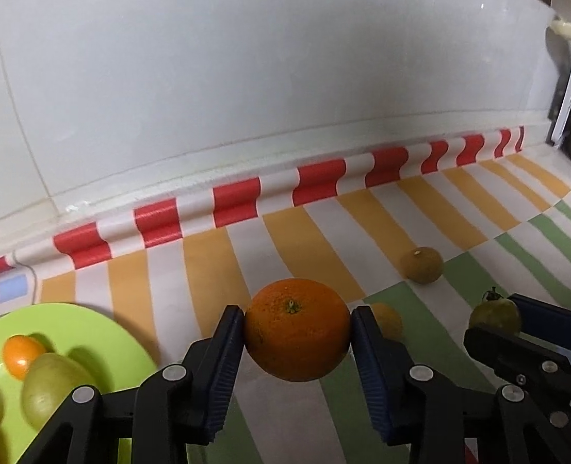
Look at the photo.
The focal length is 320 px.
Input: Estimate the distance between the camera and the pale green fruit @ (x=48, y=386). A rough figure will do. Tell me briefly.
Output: I'd say 0.11 m.
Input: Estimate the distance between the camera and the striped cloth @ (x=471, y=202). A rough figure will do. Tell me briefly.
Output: I'd say 0.28 m.
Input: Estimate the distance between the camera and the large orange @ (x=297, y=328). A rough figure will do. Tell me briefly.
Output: I'd say 0.10 m.
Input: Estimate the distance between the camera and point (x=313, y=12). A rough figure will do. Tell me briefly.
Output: I'd say 0.20 m.
